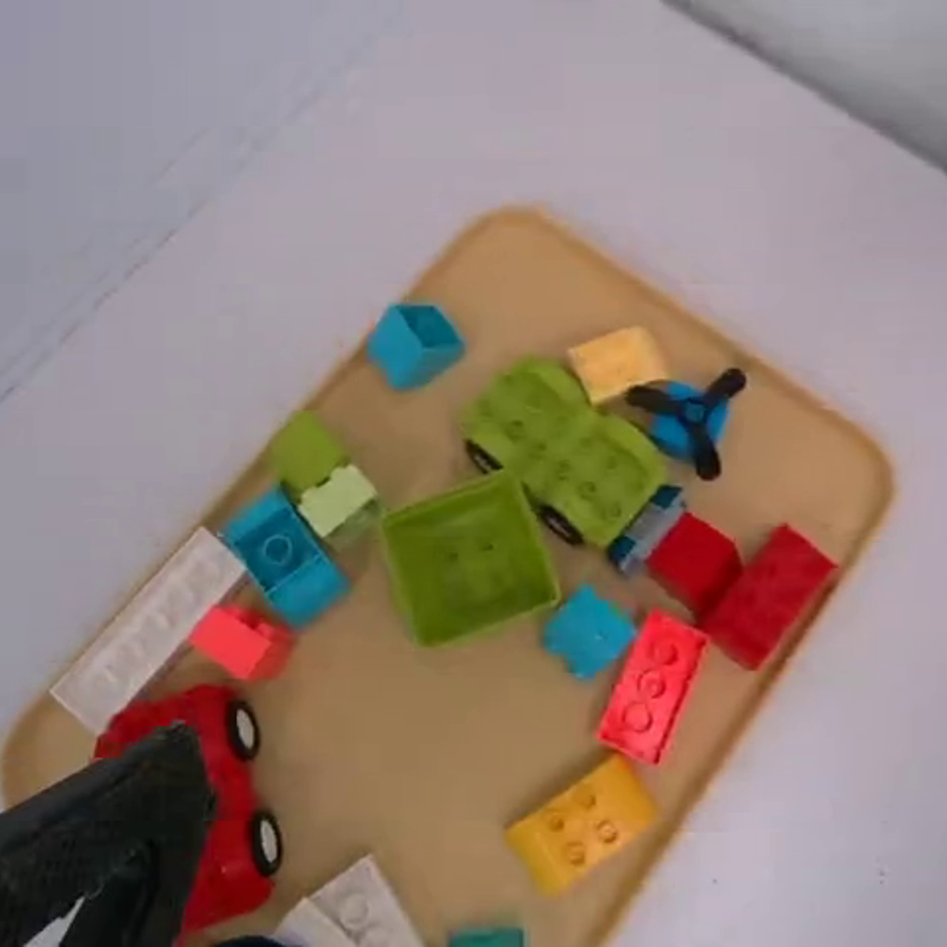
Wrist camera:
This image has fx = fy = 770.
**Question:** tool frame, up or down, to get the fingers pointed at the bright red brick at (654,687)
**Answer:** down

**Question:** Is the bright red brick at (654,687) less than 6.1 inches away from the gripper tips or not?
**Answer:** no

